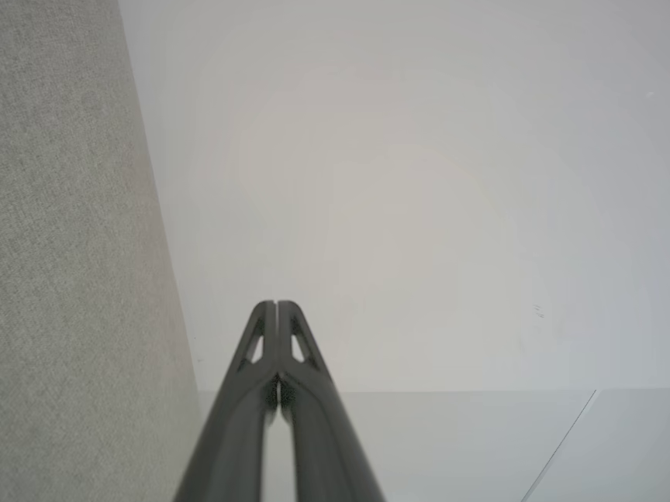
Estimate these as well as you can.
In this image, the depth of the spot at <108, 121> is roughly 0.23 meters.
The image puts the spot at <128, 471> at a depth of 0.24 meters.
The spot at <75, 372> appears at a camera distance of 0.19 meters.
The distance of the spot at <108, 121> from the spot at <105, 388> is about 0.18 meters.
The estimated distance from the spot at <148, 471> to the spot at <39, 187> is 0.24 meters.
From the viewpoint of this photo, the spot at <148, 471> is 0.27 meters away.
The range from the camera to the spot at <39, 187> is 0.16 meters.
The camera is separated from the spot at <3, 345> by 0.14 meters.
